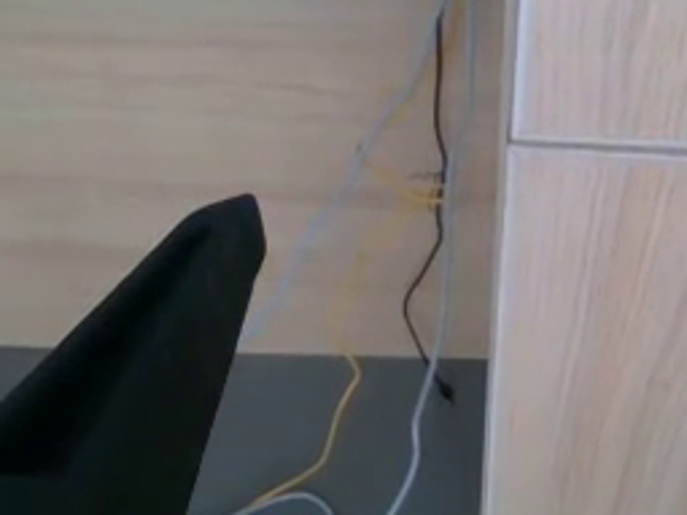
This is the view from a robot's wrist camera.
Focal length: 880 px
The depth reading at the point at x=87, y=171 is 114.1 cm.
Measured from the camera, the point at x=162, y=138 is 108.7 cm away.
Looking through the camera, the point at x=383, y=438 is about 121.1 cm away.
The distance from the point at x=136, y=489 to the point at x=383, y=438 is 113.8 cm.
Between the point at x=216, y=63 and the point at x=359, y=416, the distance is 49.9 cm.
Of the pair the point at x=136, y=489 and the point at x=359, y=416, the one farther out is the point at x=359, y=416.
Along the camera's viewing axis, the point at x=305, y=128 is 103.4 cm out.
